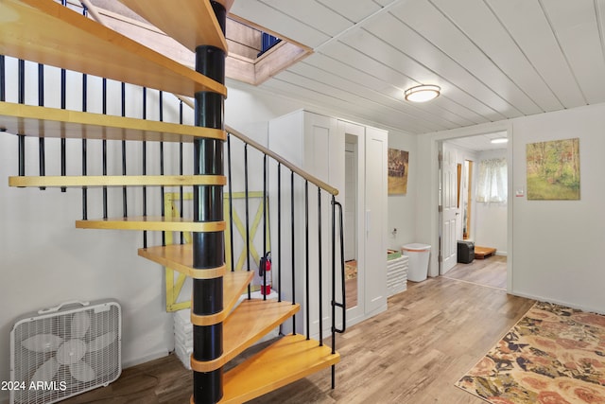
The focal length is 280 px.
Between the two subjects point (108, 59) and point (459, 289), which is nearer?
point (108, 59)

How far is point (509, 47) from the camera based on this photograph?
1.89 m

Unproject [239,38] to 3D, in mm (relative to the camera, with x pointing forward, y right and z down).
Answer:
(2561, -571, -1485)

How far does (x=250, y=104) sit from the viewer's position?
8.59ft

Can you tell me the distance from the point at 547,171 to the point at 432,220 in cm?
149

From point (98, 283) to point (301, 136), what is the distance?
1.78m

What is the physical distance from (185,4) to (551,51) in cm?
239

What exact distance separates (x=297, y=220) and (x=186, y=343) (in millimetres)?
1199

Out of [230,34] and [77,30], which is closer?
[77,30]

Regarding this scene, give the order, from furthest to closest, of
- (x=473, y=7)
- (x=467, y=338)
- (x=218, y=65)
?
(x=467, y=338) > (x=473, y=7) > (x=218, y=65)

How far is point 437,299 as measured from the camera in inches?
135

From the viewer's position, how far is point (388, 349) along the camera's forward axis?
7.58 ft

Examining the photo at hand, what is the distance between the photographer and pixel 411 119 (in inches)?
146

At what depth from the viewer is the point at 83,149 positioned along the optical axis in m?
1.49

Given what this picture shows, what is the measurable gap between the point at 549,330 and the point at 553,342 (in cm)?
28

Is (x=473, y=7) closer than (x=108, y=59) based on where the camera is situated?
No

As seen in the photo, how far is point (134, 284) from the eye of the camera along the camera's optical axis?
2025 mm

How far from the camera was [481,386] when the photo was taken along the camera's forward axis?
186 centimetres

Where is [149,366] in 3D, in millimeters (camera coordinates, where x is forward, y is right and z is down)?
(2020, -1093, 1178)

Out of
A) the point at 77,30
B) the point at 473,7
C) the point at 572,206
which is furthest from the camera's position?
the point at 572,206

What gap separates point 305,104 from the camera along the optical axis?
3.07 meters

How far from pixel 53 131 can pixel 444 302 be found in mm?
3764

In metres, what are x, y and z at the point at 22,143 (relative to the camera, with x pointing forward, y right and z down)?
(1.26, -1.25, -0.26)
